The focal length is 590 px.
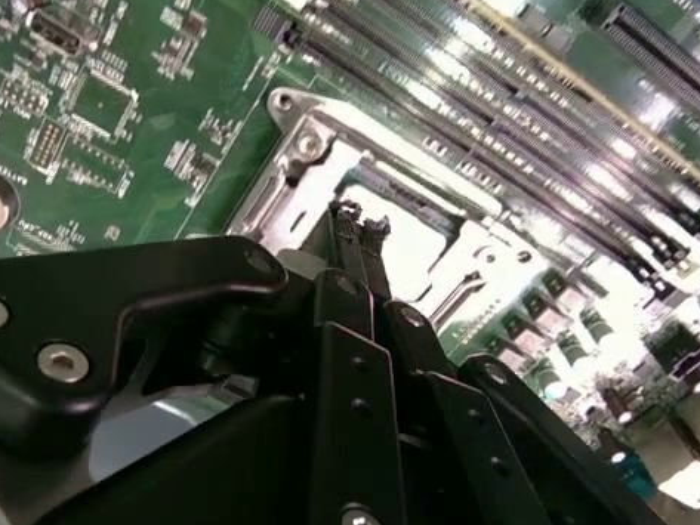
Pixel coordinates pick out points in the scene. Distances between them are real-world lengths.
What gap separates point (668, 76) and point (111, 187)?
0.536ft

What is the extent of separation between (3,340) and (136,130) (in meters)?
0.12

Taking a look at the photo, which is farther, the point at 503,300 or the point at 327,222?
the point at 503,300

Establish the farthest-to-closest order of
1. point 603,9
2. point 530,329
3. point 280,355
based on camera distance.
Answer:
point 530,329
point 603,9
point 280,355

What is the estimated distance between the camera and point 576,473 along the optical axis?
0.330 ft

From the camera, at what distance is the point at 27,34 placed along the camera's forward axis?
157 mm

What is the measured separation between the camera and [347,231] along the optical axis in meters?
0.16

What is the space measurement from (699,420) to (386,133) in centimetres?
16.1

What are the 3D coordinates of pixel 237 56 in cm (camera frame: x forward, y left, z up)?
(16.4, 3.2, 5.8)

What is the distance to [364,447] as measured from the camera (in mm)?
77

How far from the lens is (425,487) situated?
0.283ft

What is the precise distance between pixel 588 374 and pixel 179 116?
171 mm

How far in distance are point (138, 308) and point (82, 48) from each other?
97 mm

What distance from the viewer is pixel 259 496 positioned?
7.1 centimetres

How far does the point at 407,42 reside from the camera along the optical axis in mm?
163

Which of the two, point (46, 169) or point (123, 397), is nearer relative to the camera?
point (123, 397)

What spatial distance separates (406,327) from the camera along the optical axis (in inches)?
4.90

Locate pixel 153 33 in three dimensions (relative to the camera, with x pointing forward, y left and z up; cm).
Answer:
(16.0, 5.5, 6.4)

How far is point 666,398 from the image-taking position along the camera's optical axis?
0.775 feet

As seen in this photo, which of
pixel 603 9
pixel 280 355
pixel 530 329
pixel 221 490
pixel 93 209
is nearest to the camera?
pixel 221 490

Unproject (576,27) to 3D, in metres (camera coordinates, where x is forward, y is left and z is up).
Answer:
(0.167, -0.062, 0.065)

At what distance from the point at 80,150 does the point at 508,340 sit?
15.8cm
